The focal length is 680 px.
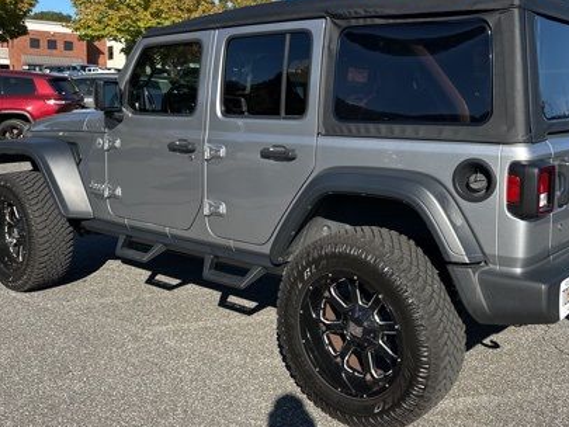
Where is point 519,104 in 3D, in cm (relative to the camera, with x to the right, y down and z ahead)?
(97, -45, 272)

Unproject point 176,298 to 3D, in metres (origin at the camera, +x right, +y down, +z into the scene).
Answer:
(-0.76, 0.60, 4.87)

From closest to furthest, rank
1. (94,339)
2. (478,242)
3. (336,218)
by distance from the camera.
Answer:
(478,242), (336,218), (94,339)

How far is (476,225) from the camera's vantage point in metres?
2.82

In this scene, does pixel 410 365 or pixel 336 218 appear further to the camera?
pixel 336 218

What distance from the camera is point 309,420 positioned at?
3.19 metres

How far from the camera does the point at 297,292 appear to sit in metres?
3.21

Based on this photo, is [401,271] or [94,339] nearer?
[401,271]

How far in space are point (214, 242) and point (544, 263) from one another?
1.80 m

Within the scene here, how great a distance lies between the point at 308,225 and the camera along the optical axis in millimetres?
3401

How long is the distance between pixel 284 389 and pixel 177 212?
124 cm

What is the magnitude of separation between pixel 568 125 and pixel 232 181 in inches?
68.6

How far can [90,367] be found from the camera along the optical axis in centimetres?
376

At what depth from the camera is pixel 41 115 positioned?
12961mm

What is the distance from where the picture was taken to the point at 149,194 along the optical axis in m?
4.22

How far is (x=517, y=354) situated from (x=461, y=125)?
5.33 ft

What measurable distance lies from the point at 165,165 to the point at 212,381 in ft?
4.30

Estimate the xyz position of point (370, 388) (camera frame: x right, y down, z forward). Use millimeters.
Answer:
(386, 782, 3079)

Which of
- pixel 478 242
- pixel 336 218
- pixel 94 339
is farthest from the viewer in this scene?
pixel 94 339

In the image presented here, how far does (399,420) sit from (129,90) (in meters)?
2.67

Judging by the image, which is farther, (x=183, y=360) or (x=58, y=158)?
(x=58, y=158)

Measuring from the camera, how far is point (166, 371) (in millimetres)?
3699

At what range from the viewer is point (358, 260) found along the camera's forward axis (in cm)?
295
